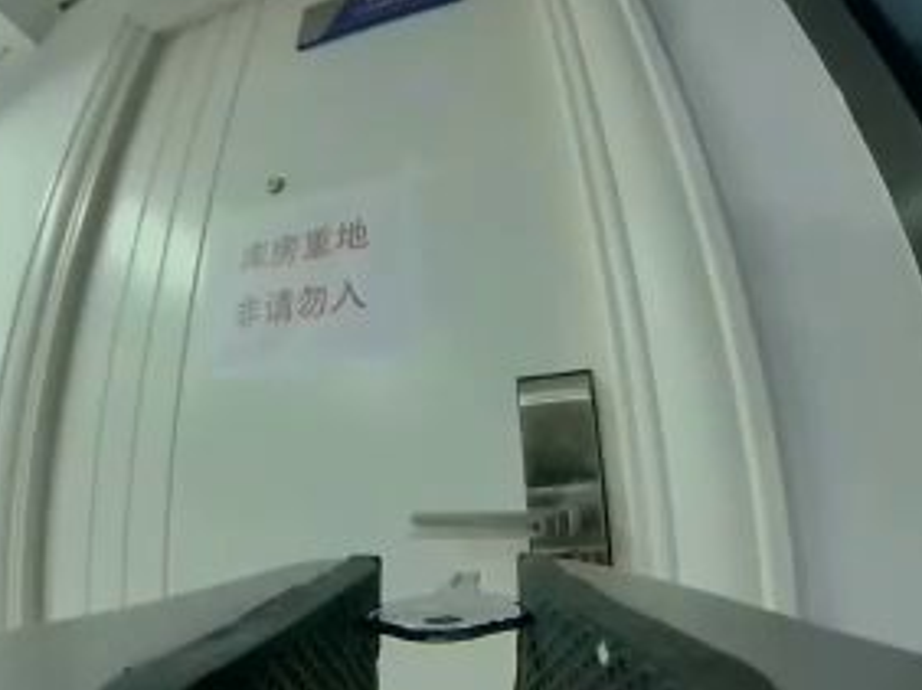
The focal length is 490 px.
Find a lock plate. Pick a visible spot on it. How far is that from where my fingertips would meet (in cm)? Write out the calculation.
Where the fingertips would meet: at (401, 555), depth ≈ 10.7 cm
Lock plate: at (557, 443), depth ≈ 42.3 cm
Ahead = object depth - fingertip depth = 42.3 - 10.7 = 31.6 cm
Right of the fingertips ≈ 11.8 cm
Down from the fingertips ≈ 5.3 cm
Straight-line distance = √(ahead² + right² + down²) = √(31.6² + 11.8² + 5.3²) = 34.1 cm
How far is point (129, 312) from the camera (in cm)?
67.5
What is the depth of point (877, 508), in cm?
29.1
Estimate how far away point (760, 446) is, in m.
0.326
